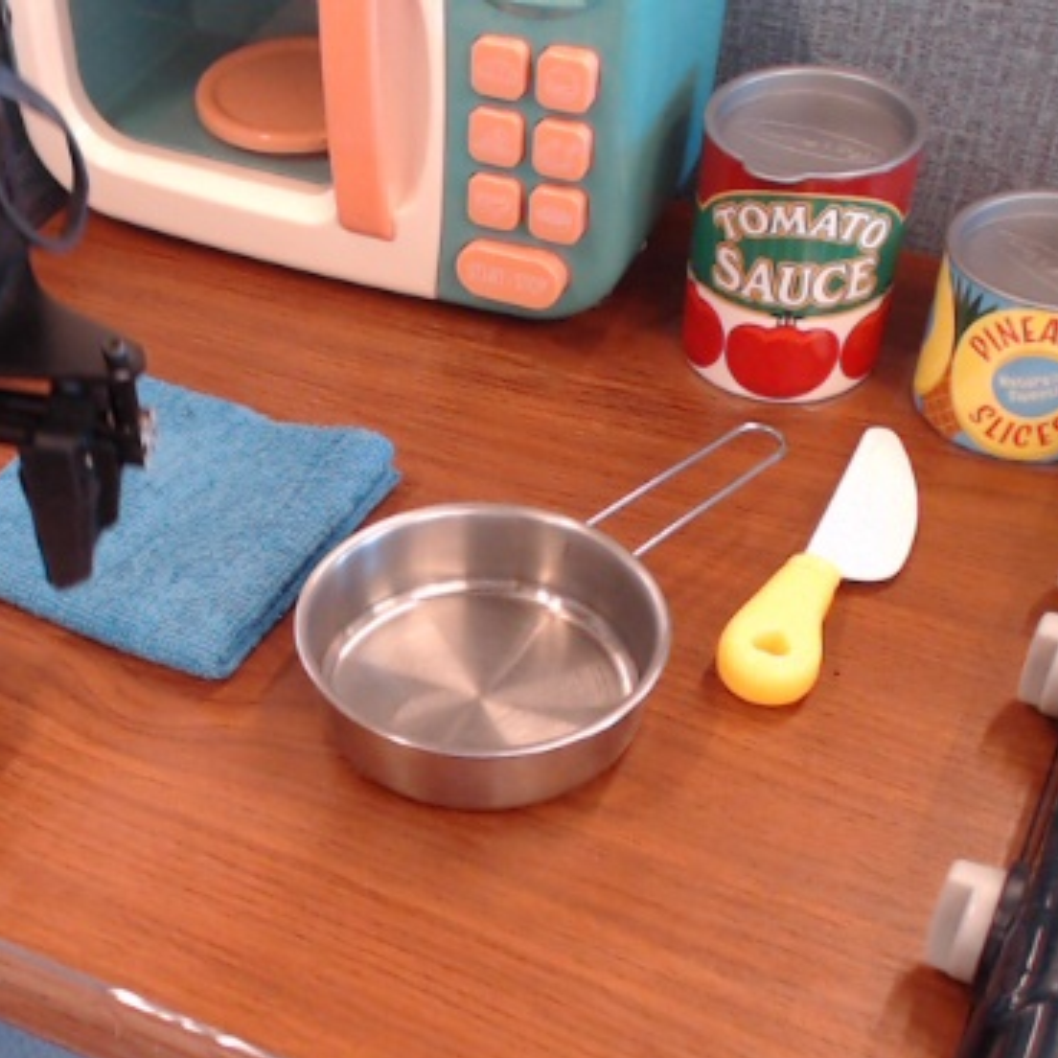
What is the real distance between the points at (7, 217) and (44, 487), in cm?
6.0
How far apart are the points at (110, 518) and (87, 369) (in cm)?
6.3
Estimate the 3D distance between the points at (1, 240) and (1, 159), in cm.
1.7
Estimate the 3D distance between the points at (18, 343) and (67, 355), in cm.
1.2
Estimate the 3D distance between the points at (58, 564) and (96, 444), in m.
0.036
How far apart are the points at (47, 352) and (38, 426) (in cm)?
1.9
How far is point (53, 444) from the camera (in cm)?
38.3
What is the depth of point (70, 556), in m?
0.411
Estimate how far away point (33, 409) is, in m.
0.394
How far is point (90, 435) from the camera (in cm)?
38.8
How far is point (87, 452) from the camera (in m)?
0.388
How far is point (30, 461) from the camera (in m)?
0.388
